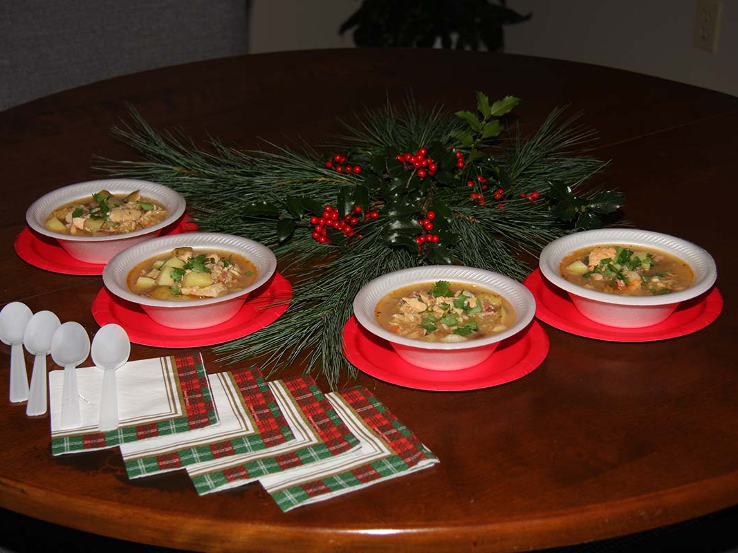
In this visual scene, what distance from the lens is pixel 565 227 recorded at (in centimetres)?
134

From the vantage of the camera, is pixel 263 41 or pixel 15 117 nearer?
pixel 15 117

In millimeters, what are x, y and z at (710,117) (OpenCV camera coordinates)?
(710, -330, 1801)

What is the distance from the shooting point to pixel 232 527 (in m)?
0.81

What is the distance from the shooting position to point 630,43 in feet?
11.9

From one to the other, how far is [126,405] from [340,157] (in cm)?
60

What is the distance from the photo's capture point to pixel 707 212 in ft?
4.64

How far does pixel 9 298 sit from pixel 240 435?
50cm

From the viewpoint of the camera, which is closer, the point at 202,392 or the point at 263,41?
the point at 202,392

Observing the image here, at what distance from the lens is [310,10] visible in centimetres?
421

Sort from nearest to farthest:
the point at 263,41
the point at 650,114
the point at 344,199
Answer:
the point at 344,199 < the point at 650,114 < the point at 263,41

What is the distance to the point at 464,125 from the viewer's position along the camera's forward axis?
1585 millimetres

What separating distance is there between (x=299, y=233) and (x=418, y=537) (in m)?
0.65

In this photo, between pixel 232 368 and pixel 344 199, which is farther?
pixel 344 199

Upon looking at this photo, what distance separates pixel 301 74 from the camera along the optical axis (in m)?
2.14

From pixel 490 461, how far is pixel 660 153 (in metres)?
0.97

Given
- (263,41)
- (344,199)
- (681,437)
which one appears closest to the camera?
(681,437)

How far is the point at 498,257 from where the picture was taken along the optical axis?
1.28m

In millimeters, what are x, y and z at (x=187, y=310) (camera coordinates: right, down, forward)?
(-228, 43, 1094)

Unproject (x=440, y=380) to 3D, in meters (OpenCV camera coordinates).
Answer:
(0.08, 0.12, 1.01)

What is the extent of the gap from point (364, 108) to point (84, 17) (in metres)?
0.99

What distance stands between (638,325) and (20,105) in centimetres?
152

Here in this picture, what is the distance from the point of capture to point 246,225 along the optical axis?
54.1 inches
